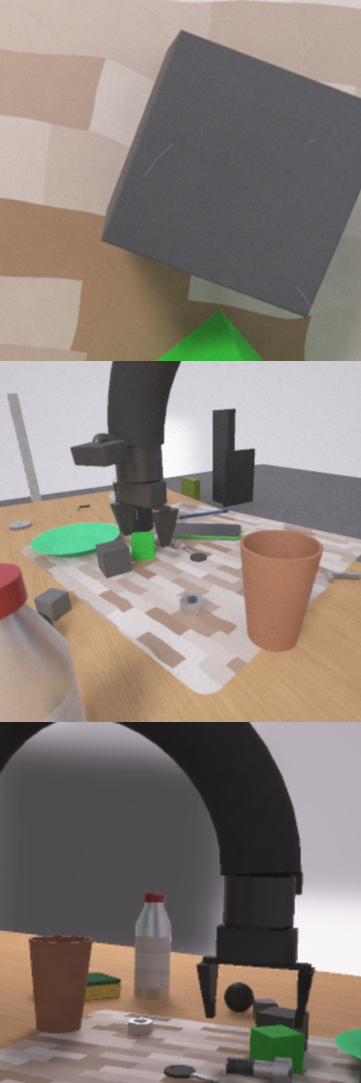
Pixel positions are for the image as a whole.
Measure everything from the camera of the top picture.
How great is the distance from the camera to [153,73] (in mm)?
160

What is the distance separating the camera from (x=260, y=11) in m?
0.160

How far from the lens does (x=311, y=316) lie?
169 millimetres

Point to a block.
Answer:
(243, 172)

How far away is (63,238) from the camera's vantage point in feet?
0.532

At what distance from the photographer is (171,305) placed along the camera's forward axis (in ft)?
0.544

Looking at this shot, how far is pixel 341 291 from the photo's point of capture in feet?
0.554

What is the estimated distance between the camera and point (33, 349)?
16.4 cm
